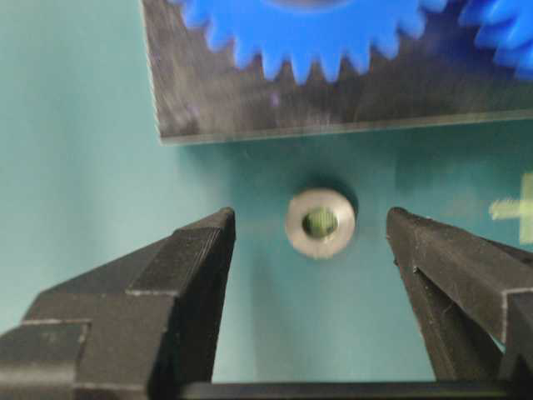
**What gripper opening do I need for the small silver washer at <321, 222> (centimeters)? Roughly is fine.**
Maybe 2 centimeters.

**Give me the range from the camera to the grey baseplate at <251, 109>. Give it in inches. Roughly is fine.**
Approximately 6 inches.

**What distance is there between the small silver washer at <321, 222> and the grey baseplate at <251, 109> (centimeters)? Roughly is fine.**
Around 5 centimeters, point to point.

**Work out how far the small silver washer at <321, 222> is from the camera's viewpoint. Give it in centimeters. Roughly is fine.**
Close to 18 centimeters.

